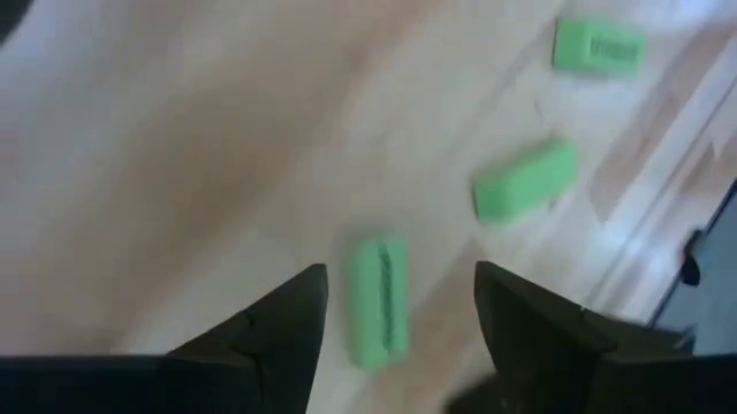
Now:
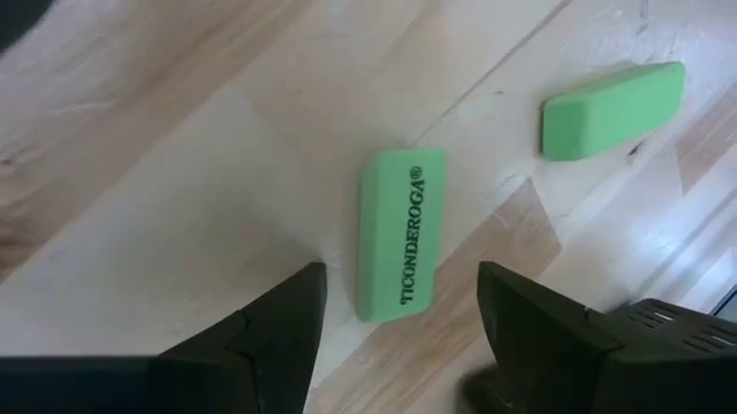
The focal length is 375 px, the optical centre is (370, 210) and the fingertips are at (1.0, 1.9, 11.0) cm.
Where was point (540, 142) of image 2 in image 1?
[476, 210]
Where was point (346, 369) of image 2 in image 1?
[348, 408]
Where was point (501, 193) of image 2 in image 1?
[454, 252]
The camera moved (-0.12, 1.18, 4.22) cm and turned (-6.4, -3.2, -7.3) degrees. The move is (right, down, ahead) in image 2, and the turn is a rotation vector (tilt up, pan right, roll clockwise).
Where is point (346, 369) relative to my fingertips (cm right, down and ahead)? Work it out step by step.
Match in image 1: (348, 408)
Lens distortion: small
With the camera's turn undone = (348, 408) rotated by (6.4, 3.2, 7.3) degrees = (348, 354)
Parallax in y = 354 - 369 = -15 px
Pixels from centre = 354 - 210 = 144 px
Depth = (focal length * move down - pixels from centre * move ahead) / parallax = (375 * 1.18 - 144 * 4.22) / (-15) = (442.5 - 607.68) / (-15) = -165.18 / (-15) = 11.0 cm
Right of the camera = (x - centre x) * depth / focal length = (346 - 370) * 11.0 / 375 = -0.7 cm
Down from the camera = (y - centre y) * depth / focal length = (369 - 210) * 11.0 / 375 = 4.7 cm
Offset = (right, down, depth) - fingertips = (-0.7, 4.7, 11.0) - (1.0, 1.9, 11.0) = (-1.7, 2.8, 0.0) cm
Would closing now pinch that exact spot? no
